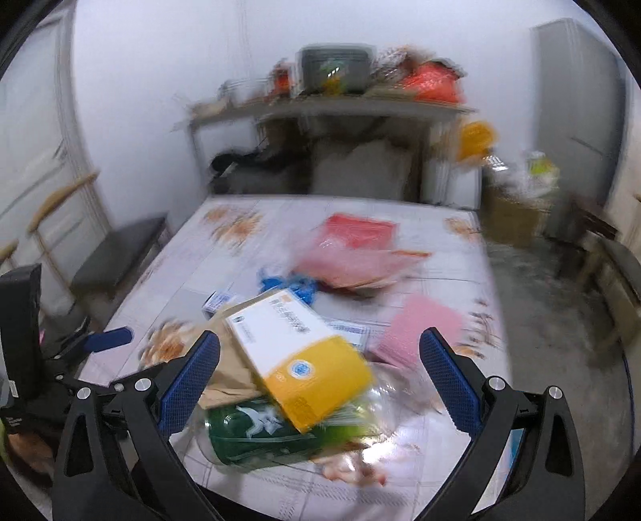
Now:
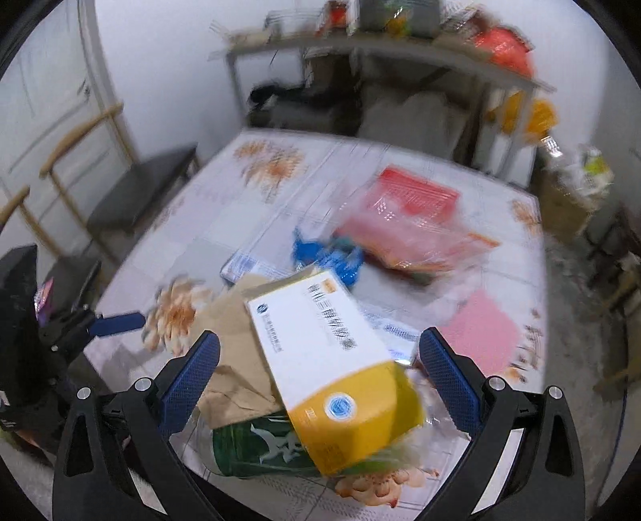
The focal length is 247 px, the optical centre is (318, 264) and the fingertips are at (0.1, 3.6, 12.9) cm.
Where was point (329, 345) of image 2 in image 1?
[289, 333]
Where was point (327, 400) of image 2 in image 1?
[291, 365]
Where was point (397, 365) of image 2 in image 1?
[341, 339]
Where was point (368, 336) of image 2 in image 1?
[321, 327]
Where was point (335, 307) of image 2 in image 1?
[292, 310]
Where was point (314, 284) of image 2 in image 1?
[275, 299]
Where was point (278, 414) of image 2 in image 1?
[259, 398]
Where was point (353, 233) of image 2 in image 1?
[307, 269]
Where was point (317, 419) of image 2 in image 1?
[286, 380]
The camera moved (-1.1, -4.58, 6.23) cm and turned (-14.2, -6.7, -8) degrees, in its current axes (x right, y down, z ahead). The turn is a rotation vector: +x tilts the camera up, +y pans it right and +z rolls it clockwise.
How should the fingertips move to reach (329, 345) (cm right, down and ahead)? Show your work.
In image 1: (289, 333)
Lens distortion: small
Without the rotation = (289, 333) rotated by (14.2, 6.7, 8) degrees = (314, 267)
Shift in y = 267 - 345 = -78 px
Pixels from centre = 267 - 264 = 3 px
Depth = (focal length * move down - pixels from centre * move ahead) / shift = (247 * (-4.58) - 3 * 6.23) / (-78) = (-1131.26 - 18.69) / (-78) = -1149.95 / (-78) = 14.7 cm
Right of the camera ≈ 0.7 cm
Down from the camera ≈ 5.0 cm
From the fingertips = (right, down, depth) - fingertips = (0.7, 5.0, 14.7) - (0.1, 3.6, 12.9) = (0.6, 1.4, 1.8) cm
Would the fingertips close on that exact spot? maybe
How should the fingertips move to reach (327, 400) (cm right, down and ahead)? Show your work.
In image 1: (291, 365)
Lens distortion: noticeable, but triangulation still works here
Without the rotation = (291, 365) rotated by (14.2, 6.7, 8) degrees = (312, 296)
Shift in y = 296 - 400 = -104 px
Pixels from centre = 296 - 264 = 32 px
Depth = (focal length * move down - pixels from centre * move ahead) / shift = (247 * (-4.58) - 32 * 6.23) / (-104) = (-1131.26 - 199.36) / (-104) = -1330.62 / (-104) = 12.8 cm
Right of the camera ≈ 0.6 cm
Down from the camera ≈ 7.9 cm
From the fingertips = (right, down, depth) - fingertips = (0.6, 7.9, 12.8) - (0.1, 3.6, 12.9) = (0.5, 4.3, -0.1) cm
Would the fingertips close on that exact spot? no
